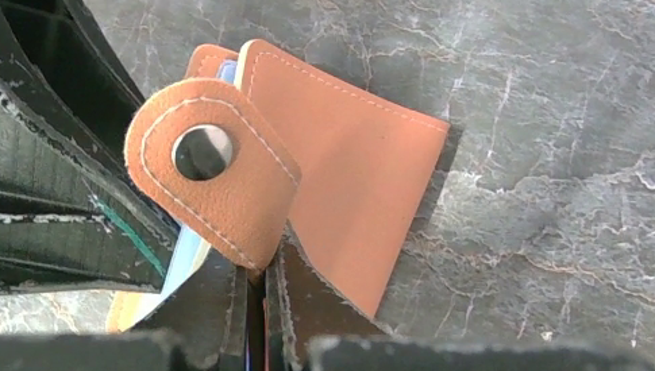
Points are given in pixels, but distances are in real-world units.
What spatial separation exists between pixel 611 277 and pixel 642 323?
13mm

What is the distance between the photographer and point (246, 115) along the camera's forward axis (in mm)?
91

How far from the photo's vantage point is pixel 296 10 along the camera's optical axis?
0.702 ft

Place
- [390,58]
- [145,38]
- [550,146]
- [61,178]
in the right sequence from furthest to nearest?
[145,38]
[390,58]
[550,146]
[61,178]

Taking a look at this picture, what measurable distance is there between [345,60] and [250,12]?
47 mm

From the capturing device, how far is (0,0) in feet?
0.478

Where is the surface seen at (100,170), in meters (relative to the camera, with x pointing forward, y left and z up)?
(0.138, 0.056, 0.004)

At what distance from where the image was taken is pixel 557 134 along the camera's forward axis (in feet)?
0.566

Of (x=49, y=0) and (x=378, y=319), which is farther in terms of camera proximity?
(x=378, y=319)

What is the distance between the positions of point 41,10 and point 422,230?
129 millimetres

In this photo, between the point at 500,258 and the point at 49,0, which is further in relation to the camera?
the point at 500,258

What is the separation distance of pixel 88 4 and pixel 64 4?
0.407ft

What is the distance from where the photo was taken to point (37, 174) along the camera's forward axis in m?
0.138

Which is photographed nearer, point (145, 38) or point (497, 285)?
point (497, 285)

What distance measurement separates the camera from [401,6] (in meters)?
0.196

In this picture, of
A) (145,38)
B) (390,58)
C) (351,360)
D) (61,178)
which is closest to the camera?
(351,360)

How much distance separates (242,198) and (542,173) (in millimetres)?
109

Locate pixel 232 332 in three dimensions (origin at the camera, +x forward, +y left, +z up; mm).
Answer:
(79, 13, -20)

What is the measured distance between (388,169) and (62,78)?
0.330ft

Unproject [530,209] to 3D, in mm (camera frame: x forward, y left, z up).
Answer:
(174, -57, -7)

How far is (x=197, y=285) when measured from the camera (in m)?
0.097

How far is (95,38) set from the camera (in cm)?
16.4

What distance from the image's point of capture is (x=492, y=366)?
35 millimetres
